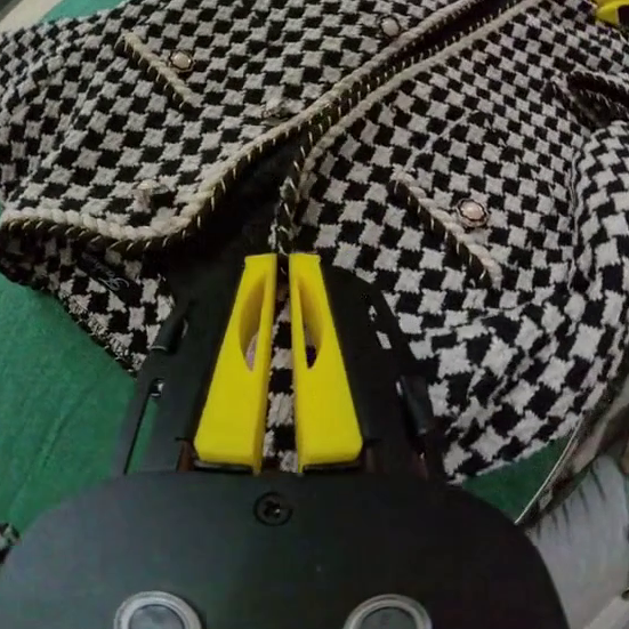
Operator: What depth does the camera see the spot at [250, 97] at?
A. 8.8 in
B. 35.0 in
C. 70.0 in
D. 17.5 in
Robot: A
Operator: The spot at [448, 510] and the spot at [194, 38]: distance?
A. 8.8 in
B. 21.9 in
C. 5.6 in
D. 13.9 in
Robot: D
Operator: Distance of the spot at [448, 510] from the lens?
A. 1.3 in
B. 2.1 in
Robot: B
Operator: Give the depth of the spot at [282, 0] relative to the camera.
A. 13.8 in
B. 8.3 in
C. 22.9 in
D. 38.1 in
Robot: B
